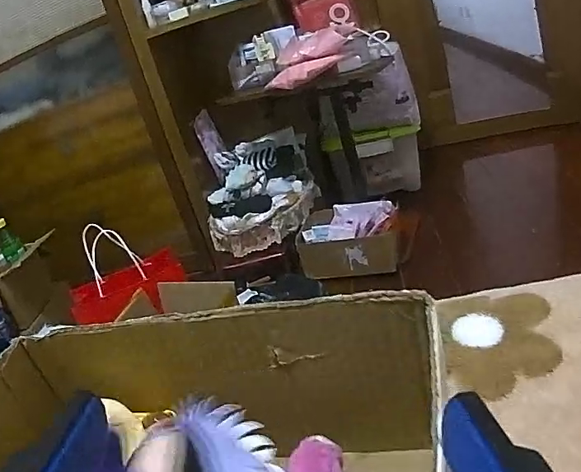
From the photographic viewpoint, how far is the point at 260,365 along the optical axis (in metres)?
0.24

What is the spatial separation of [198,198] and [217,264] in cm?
18.9

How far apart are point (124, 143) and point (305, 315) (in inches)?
49.38

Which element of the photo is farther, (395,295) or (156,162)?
(156,162)

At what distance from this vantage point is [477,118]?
1840 millimetres

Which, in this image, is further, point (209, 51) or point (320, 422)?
point (209, 51)

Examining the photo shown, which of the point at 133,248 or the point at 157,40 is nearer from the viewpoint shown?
the point at 157,40

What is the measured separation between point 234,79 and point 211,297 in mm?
622

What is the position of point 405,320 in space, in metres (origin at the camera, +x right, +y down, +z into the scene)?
(0.050, 0.036, 0.214)

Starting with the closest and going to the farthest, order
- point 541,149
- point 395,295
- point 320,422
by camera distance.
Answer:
point 395,295
point 320,422
point 541,149

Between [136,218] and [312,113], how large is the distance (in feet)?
1.99

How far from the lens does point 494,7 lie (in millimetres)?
1628

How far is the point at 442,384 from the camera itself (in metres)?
0.17

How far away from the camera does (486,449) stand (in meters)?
0.09

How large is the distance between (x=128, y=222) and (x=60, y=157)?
0.944ft

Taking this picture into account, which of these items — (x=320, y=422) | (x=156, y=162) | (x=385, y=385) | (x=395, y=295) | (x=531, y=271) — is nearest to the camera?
(x=395, y=295)

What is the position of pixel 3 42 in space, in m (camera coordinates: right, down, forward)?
(-0.770, -0.537, 1.153)

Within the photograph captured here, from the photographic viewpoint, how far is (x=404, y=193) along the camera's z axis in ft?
5.29

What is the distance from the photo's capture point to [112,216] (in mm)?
1446

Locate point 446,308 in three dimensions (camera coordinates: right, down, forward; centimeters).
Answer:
(11.3, 5.2, 35.5)

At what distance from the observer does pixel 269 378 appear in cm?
24.7

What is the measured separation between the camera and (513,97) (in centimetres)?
178.7

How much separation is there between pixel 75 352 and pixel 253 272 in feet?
3.25
